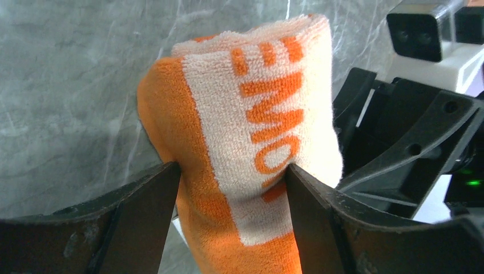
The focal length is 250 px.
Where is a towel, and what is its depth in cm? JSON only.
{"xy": [236, 108], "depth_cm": 10.8}
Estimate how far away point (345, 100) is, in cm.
21.1
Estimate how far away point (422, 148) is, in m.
0.155
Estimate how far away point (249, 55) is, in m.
0.102
